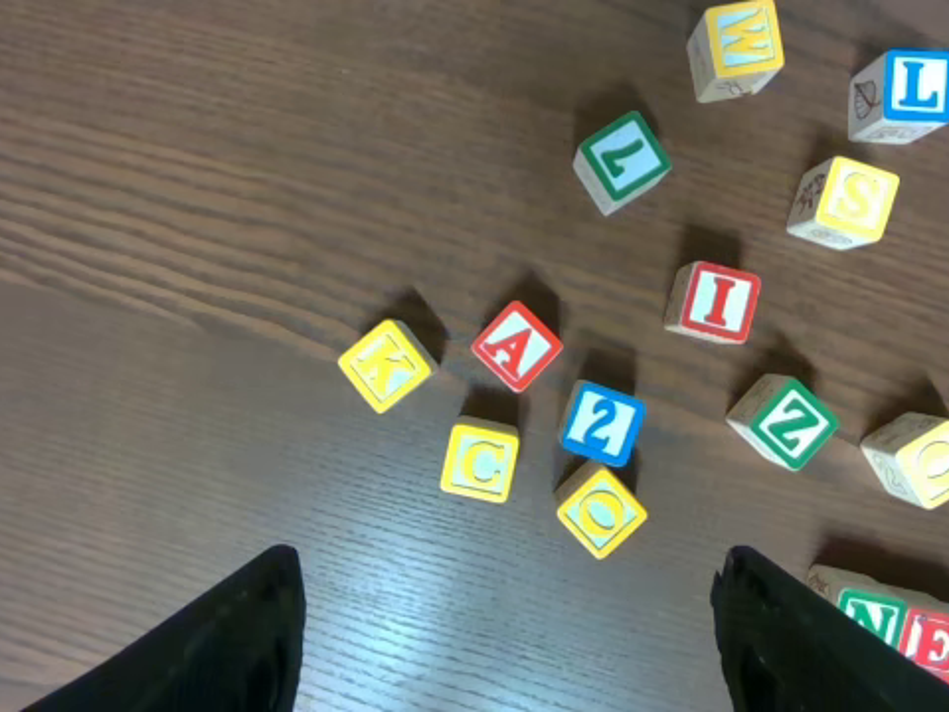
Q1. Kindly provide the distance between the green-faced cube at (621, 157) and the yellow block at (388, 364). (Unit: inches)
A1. 5.2in.

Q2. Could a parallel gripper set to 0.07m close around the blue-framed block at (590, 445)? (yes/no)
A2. Yes.

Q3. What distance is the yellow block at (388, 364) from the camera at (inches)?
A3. 10.9in.

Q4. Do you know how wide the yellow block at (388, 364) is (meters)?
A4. 0.033m.

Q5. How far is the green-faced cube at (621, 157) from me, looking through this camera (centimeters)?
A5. 27.4cm.

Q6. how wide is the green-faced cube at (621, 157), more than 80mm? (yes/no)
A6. No.

